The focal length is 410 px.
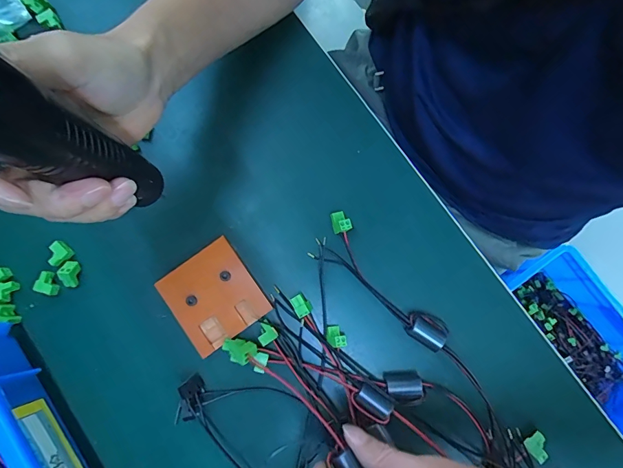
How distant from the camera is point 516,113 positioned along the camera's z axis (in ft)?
0.988

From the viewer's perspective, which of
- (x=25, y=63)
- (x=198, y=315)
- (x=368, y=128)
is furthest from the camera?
(x=368, y=128)

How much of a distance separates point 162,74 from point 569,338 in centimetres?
102.3

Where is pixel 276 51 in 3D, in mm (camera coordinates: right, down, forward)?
(-32, -169, 377)

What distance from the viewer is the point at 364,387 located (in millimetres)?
323

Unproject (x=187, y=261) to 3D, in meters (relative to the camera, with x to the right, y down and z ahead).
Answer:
(-0.106, 0.024, 0.347)

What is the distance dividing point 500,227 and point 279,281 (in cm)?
25.8

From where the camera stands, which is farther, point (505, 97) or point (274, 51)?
point (274, 51)

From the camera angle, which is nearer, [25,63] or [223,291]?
[25,63]

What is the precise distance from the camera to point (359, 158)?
42.9 cm

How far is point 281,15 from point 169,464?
39.7 cm

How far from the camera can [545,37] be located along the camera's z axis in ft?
0.778

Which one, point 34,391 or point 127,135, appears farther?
point 34,391

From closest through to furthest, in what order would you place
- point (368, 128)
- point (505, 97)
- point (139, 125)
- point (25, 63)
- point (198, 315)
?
point (25, 63), point (139, 125), point (505, 97), point (198, 315), point (368, 128)

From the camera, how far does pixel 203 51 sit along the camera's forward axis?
30.1cm

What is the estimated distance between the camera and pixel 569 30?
0.727 feet

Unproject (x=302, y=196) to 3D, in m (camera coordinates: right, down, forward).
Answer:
(-0.010, -0.038, 0.416)

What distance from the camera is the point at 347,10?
1134 millimetres

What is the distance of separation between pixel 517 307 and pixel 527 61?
25.9 cm

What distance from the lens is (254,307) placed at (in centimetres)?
34.8

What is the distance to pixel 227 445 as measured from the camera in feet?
1.127

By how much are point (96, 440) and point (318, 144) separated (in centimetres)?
33.3

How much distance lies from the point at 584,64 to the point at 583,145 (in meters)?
0.072
